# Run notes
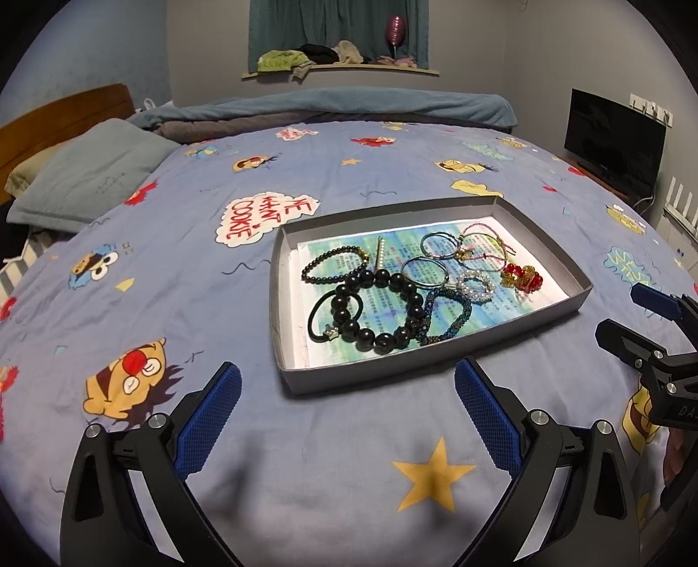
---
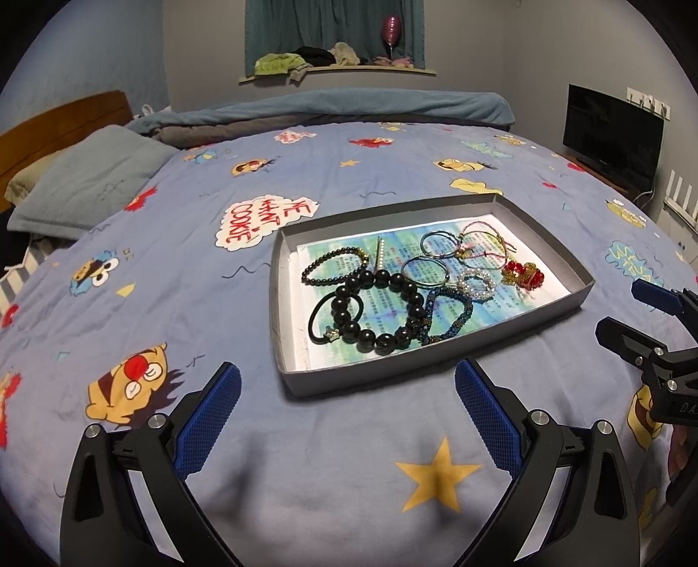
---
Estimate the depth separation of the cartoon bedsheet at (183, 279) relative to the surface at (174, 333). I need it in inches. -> The cartoon bedsheet at (183, 279) is 2 inches farther back.
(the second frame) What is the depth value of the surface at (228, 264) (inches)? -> Maybe 11 inches.
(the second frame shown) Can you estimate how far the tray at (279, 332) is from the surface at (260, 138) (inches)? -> They're about 34 inches apart.
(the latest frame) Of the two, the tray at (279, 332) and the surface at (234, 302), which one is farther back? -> I'd go with the surface at (234, 302).
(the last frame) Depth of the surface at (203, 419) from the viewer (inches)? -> About 3 inches.
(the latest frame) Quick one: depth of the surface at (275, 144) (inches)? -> About 29 inches from the camera.
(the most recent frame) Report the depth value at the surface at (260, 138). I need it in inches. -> I'd say 31 inches.
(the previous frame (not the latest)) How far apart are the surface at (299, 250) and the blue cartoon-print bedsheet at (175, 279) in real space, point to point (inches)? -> It's about 6 inches.
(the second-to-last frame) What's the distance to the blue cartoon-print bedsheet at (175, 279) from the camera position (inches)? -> Somewhere near 11 inches.
